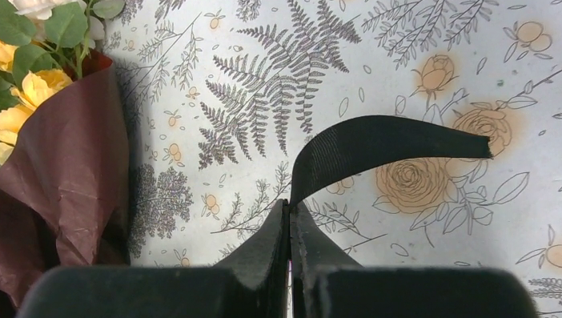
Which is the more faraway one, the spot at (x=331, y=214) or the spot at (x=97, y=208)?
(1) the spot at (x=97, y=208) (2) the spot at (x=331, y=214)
1
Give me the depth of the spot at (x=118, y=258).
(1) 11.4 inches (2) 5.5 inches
1
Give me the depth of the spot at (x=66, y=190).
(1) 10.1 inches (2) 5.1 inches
1
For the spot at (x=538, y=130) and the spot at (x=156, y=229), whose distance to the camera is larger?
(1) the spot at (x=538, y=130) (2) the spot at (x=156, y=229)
2
